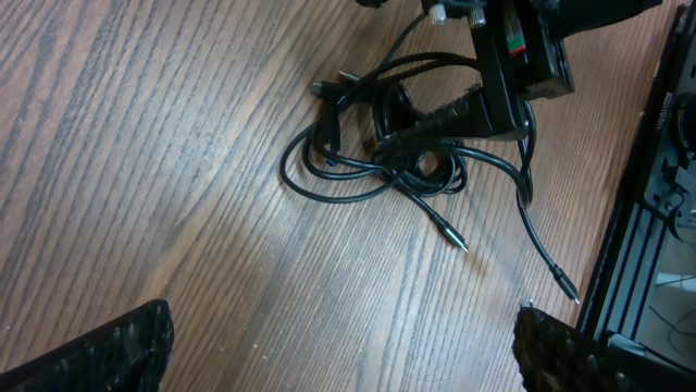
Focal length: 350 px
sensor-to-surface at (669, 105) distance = 36.1cm
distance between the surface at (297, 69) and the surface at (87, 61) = 13.4cm
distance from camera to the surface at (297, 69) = 26.4cm
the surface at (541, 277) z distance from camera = 33.3cm
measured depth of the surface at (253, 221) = 25.2cm
